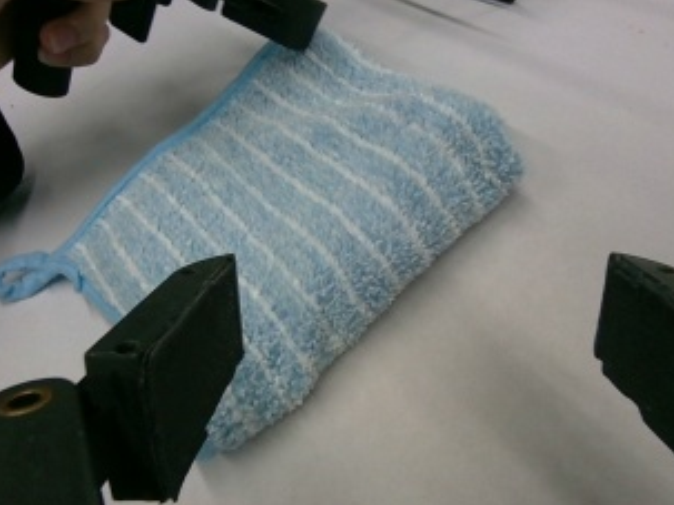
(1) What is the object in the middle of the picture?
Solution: A light blue towel with white stripes
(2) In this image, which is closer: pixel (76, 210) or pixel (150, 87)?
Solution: pixel (76, 210)
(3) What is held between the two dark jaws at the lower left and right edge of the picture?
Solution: Nothing, the jaws are open.
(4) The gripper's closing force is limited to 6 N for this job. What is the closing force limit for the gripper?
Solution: 6 N
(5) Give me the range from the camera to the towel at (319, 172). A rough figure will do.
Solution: 19 centimetres
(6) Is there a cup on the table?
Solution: No, there is no cup in view.
